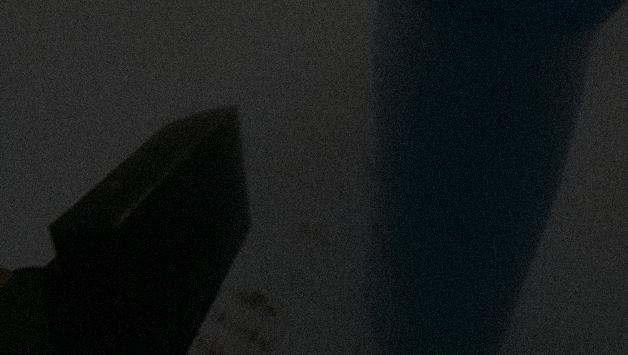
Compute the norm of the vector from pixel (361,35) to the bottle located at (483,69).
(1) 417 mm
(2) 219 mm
(2)

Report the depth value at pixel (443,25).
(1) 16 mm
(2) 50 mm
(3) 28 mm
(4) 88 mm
(4)

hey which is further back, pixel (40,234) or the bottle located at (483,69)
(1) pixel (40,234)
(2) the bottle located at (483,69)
(1)

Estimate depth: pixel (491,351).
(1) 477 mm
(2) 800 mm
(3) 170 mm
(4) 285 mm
(3)

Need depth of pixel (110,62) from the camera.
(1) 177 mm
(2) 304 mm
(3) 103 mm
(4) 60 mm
(2)

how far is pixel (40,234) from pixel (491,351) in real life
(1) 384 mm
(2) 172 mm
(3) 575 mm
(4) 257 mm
(2)

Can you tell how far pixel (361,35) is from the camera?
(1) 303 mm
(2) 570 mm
(1)

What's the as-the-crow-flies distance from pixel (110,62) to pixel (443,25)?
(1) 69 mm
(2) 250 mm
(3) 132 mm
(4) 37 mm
(2)

